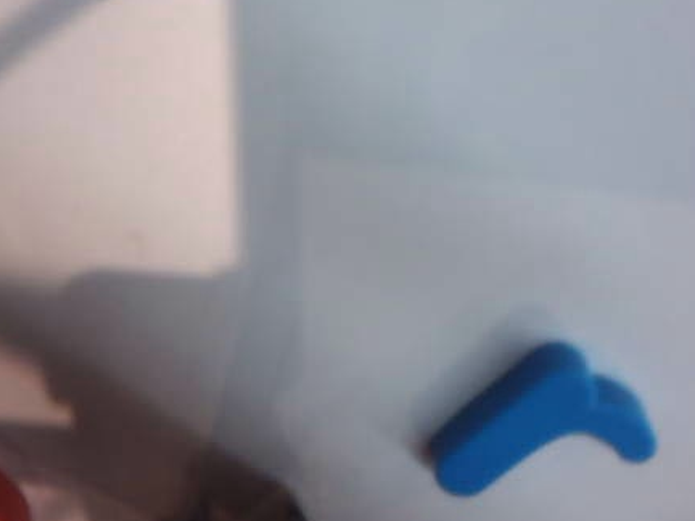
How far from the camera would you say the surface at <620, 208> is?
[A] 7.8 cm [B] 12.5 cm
[A]
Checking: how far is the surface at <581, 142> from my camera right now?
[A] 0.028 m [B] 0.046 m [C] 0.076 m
[C]
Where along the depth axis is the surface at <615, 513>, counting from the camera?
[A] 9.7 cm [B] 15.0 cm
[A]
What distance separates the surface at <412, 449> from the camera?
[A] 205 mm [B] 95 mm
[B]
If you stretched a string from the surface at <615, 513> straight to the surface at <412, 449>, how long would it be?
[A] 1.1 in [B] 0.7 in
[A]
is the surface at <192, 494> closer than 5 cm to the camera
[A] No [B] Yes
[A]
